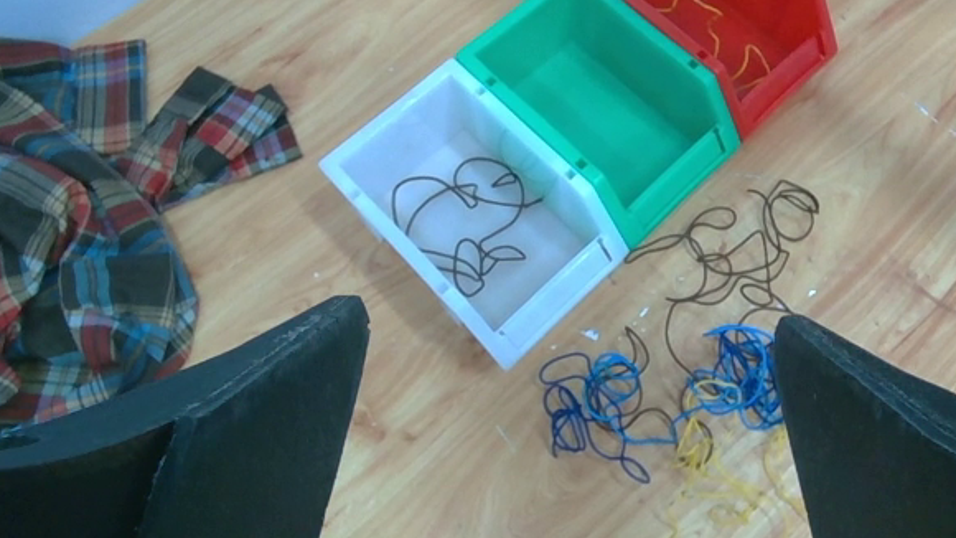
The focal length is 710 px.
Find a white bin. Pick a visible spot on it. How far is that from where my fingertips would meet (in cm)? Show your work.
Where the fingertips would meet: at (568, 320), depth ≈ 14.9 cm
White bin: at (449, 124), depth ≈ 54.2 cm
Forward = object depth − fingertip depth = 54.2 − 14.9 = 39.3 cm
Right of the fingertips ≈ -9.2 cm
Down from the fingertips ≈ -10.0 cm
Distance = √(forward² + right² + down²) = √(39.3² + (-9.2)² + (-10.0)²) = 41.6 cm
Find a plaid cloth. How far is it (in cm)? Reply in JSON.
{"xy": [27, 291], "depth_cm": 48.1}
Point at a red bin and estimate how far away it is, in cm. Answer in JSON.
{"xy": [745, 18], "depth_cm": 59.9}
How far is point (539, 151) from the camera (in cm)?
48.0
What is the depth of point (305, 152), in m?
0.56
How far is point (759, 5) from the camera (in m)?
0.58
